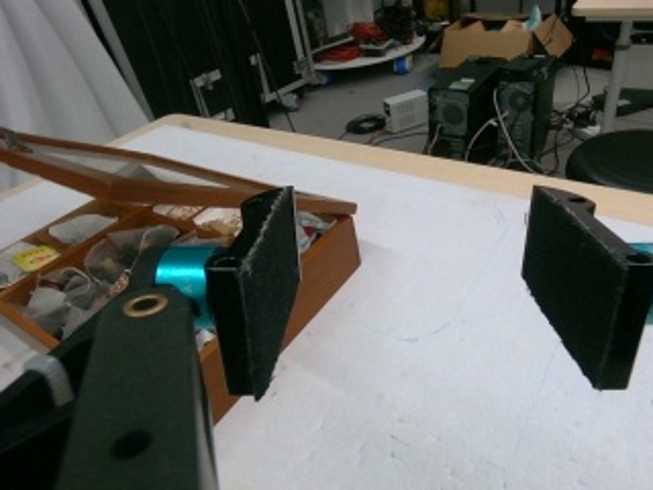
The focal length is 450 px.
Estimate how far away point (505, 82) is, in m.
1.672
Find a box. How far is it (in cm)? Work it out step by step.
Pixel: (484, 35)
Edge pixels: (443, 42), (565, 30)
Span in the image = sqrt((565 - 443)^2 + (42 - 30)^2) = 123 px
Real span ≈ 68.4 cm
Depth = focal length * real span / span in the image = 450 * 68.4 / 123 = 250.2 cm
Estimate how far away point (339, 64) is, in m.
2.707
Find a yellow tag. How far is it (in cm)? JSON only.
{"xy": [29, 260], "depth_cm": 35.6}
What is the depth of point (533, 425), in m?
0.253
